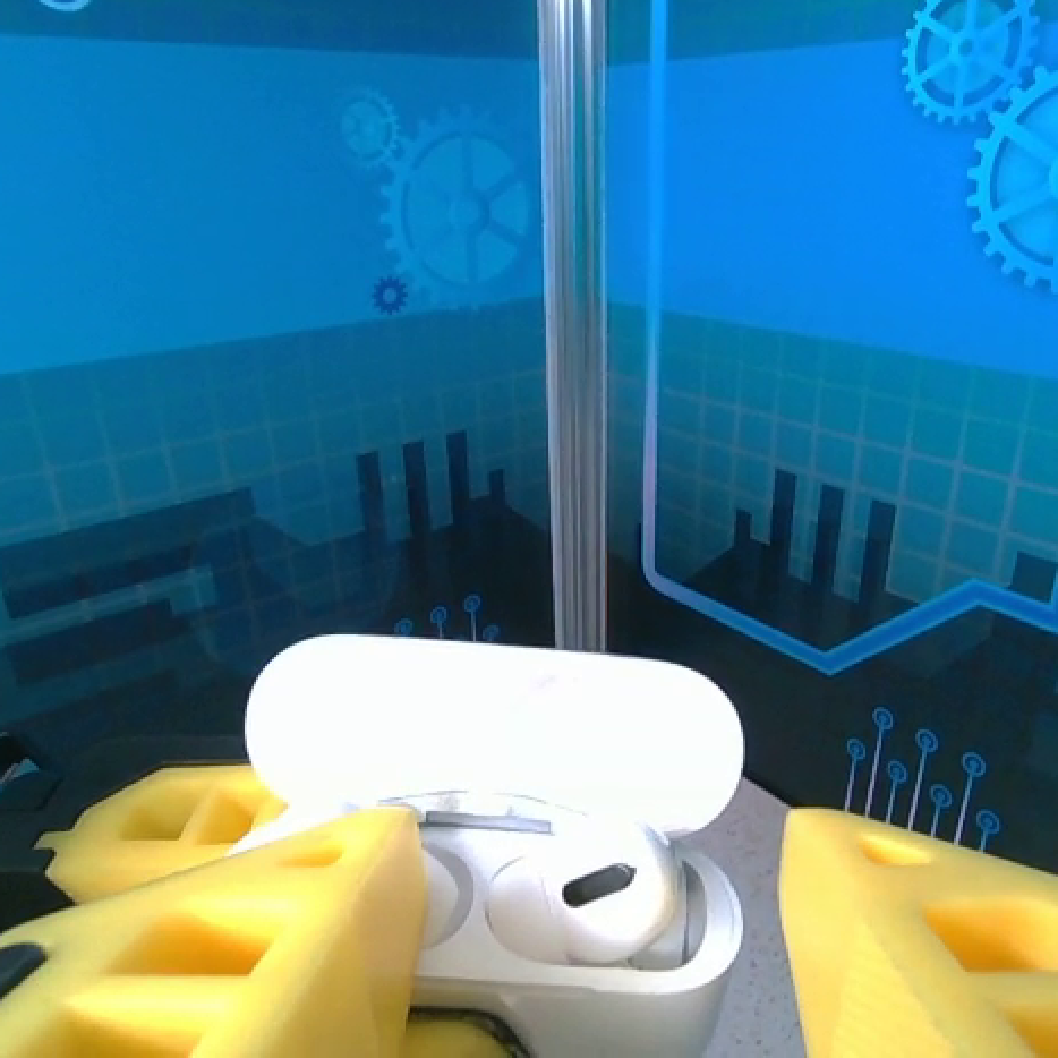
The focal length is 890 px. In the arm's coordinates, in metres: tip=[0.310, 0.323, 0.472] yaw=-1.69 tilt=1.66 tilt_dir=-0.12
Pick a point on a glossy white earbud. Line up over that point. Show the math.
Glossy white earbud: pixel (583, 889)
Going straight down, the gripper lands at: (598, 892)
Error right in the picture ≈ -0.002 m
Error up in the picture ≈ 0.003 m
Picture right, in the arm's axes = (cos(yaw), sin(yaw)) = (cos(-1.69), sin(-1.69)) = (-0.119, -0.993)
Picture up, in the arm's axes = (-sin(yaw), cos(yaw)) = (0.993, -0.119)
Move = error right × picture right + error up × picture up = -0.002 × (-0.119, -0.993) + 0.003 × (0.993, -0.119) = (0.003, 0.002) m
Target = tip + move = (0.310, 0.323) + (0.003, 0.002) = (0.313, 0.325) m
Length of the move = √(0.003² + 0.002²) = 0.004 m
Lined up before the move (within 0.02 m)? 0.004 < 0.02, so yes
